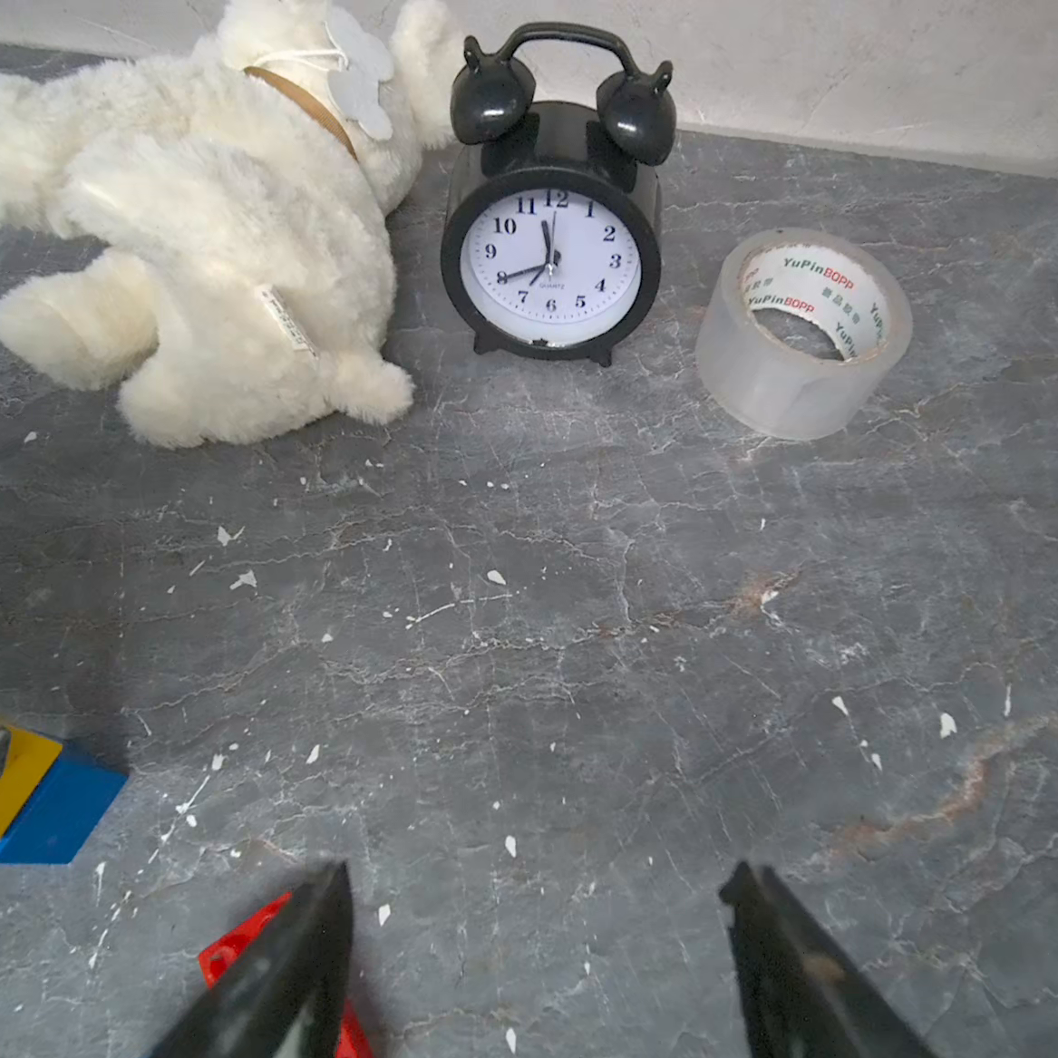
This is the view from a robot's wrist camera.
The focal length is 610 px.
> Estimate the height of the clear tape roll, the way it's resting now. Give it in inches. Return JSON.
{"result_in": 1.9}
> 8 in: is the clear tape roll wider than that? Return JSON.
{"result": false}
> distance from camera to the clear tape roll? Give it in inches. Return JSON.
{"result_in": 11.8}
